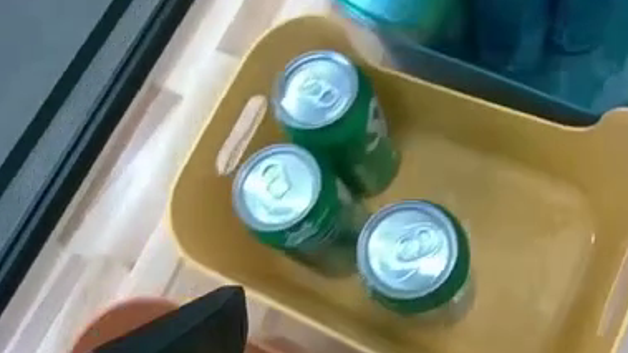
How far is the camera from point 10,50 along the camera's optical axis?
1.946 metres

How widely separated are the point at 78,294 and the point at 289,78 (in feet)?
0.941

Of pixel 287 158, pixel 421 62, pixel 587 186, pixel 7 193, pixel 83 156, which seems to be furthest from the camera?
pixel 7 193

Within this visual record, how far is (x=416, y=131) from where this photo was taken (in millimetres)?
429

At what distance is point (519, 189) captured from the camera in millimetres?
393

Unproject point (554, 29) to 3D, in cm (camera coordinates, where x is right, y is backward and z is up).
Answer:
(18.9, -40.7, 11.7)

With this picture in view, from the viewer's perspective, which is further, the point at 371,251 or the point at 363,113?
the point at 363,113

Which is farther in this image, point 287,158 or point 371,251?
point 287,158

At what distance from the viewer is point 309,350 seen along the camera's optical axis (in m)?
0.407

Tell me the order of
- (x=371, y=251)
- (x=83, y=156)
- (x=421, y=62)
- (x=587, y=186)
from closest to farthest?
(x=371, y=251), (x=587, y=186), (x=421, y=62), (x=83, y=156)

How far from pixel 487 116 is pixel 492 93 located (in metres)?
0.022

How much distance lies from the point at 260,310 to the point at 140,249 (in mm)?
130

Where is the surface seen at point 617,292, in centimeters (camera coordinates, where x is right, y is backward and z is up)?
(17.2, -27.8, -6.5)

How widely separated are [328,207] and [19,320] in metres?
0.340

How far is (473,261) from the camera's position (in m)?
0.385

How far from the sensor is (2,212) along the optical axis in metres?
1.708

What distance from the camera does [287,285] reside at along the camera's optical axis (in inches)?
15.44

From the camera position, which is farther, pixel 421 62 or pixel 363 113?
pixel 421 62

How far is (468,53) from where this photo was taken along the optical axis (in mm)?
440

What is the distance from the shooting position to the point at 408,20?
38.4 centimetres

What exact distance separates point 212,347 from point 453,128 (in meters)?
0.337

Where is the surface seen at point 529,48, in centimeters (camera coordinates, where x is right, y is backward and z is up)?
(16.6, -40.1, 9.9)

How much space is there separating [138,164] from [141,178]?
1.5 centimetres
